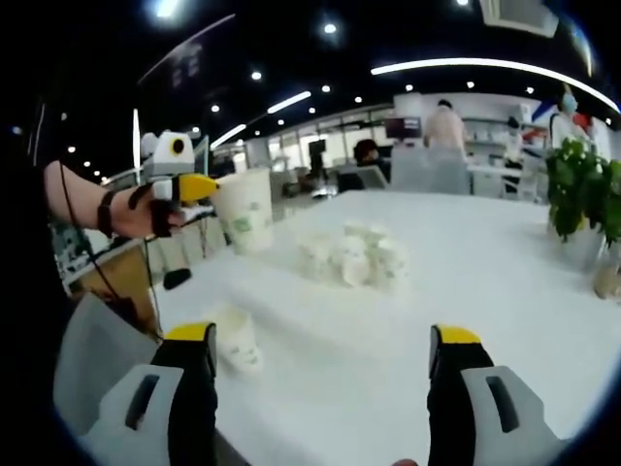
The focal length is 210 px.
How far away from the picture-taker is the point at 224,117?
424.0 cm

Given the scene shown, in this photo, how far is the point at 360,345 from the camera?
9.68 inches

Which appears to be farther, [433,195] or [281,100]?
[281,100]

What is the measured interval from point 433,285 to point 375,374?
203 mm

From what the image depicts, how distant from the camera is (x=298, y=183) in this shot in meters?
5.40

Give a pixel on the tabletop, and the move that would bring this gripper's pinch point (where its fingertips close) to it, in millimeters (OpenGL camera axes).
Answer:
(485, 262), offset (350, -2, -215)

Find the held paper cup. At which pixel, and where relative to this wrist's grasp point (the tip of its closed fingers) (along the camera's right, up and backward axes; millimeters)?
(244, 210), offset (-86, 81, -62)

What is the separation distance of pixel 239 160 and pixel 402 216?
18.611ft

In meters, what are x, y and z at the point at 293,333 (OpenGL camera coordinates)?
(-0.041, -0.147, -0.285)

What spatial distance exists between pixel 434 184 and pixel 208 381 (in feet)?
3.88

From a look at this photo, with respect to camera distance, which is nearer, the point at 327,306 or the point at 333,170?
the point at 327,306

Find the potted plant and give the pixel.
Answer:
(580, 199)

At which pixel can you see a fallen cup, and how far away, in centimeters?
[238,343], 19.4 centimeters

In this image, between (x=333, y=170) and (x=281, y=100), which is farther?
(x=333, y=170)

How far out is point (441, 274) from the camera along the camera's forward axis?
35.2 centimetres

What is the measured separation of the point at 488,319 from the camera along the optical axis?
0.21 meters

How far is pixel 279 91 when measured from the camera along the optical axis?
3.66 metres

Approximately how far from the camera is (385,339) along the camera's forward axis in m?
0.25

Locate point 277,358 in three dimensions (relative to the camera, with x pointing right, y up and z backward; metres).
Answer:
(-0.058, -0.167, -0.241)

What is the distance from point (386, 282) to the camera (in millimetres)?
336

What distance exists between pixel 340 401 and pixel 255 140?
615.1 centimetres
